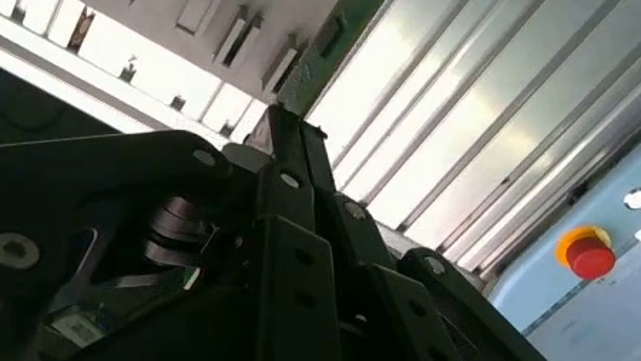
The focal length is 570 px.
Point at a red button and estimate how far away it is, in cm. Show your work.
Pixel: (590, 258)
Edges: (574, 242), (606, 274)
Apparent span = sqrt((606 - 574)^2 + (274 - 242)^2) = 45 px
Physical span ≈ 3.0 cm
Depth = focal length * physical span / apparent span = 570 * 3.0 / 45 = 38.0 cm
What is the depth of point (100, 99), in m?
0.402
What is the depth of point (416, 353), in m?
0.084
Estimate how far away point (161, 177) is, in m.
0.105
